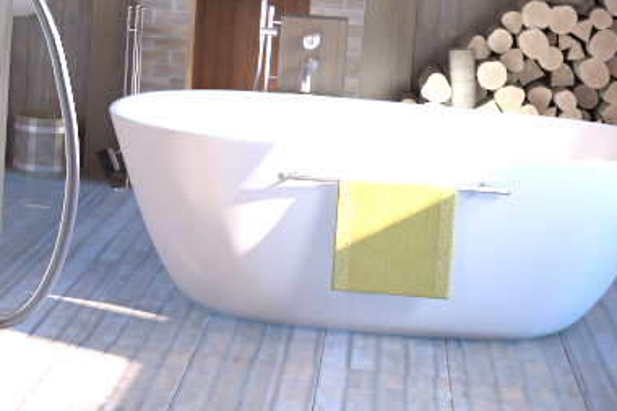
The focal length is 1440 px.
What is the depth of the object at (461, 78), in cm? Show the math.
Edges: (462, 48), (464, 108)
Physical span ~ 27.8 cm
Span in pixels = sqrt((464 - 462)**2 + (108 - 48)**2) = 60 px
Depth = focal length * physical span / span in pixels = 1440 * 27.8 / 60 = 667.2 cm
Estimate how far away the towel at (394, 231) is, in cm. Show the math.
Edges: (335, 234), (453, 243)
Physical span ~ 36.8 cm
Span in pixels = sqrt((453 - 335)**2 + (243 - 234)**2) = 118 px
Depth = focal length * physical span / span in pixels = 1440 * 36.8 / 118 = 449.1 cm
